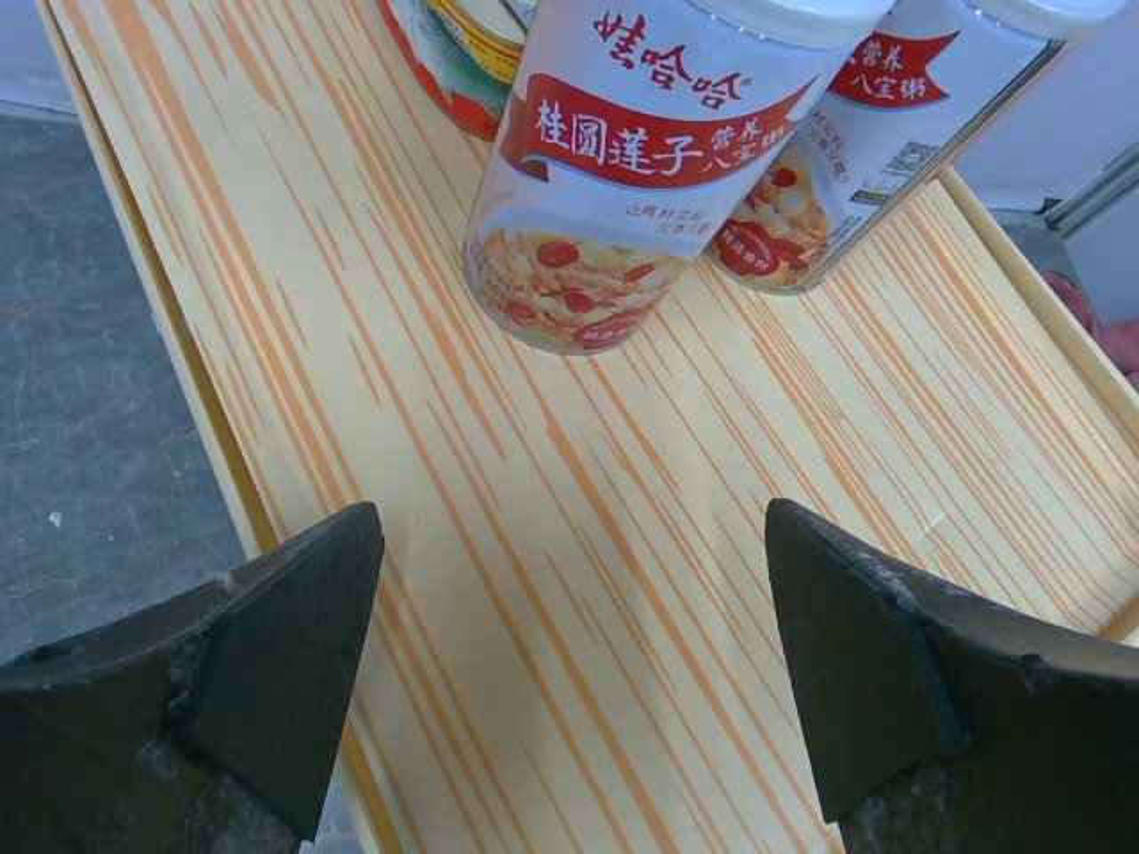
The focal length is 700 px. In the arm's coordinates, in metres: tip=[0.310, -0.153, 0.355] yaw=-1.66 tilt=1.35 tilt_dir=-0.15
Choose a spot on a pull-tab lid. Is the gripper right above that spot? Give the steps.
Pull-tab lid: pixel (805, 31)
Where the gripper would land: (534, 560)
Gap right in the picture ~ 0.024 m
Gap up in the picture ~ 0.066 m
Picture right, in the arm's axes = (cos(yaw), sin(yaw)) = (cos(-1.66), sin(-1.66)) = (-0.089, -0.996)
Picture up, in the arm's axes = (-sin(yaw), cos(yaw)) = (0.996, -0.089)
Move = gap right * picture right + gap up * picture up = 0.024 * (-0.089, -0.996) + 0.066 * (0.996, -0.089) = (0.064, -0.030) m
Target = tip + move = (0.310, -0.153) + (0.064, -0.030) = (0.374, -0.183) m
Length of the move = sqrt(0.064**2 + (-0.030)**2) = 0.071 m
Lined up (within 0.02 m)? 0.071 >= 0.02, so no
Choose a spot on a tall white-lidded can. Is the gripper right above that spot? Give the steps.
Tall white-lidded can: pixel (650, 111)
Where the gripper would land: (534, 560)
Gap right in the picture ~ 0.004 m
Gap up in the picture ~ 0.067 m
Picture right, in the arm's axes = (cos(yaw), sin(yaw)) = (cos(-1.66), sin(-1.66)) = (-0.089, -0.996)
Picture up, in the arm's axes = (-sin(yaw), cos(yaw)) = (0.996, -0.089)
Move = gap right * picture right + gap up * picture up = 0.004 * (-0.089, -0.996) + 0.067 * (0.996, -0.089) = (0.066, -0.010) m
Target = tip + move = (0.310, -0.153) + (0.066, -0.010) = (0.376, -0.163) m
Length of the move = sqrt(0.066**2 + (-0.010)**2) = 0.067 m
Lined up (within 0.02 m)? 0.067 >= 0.02, so no
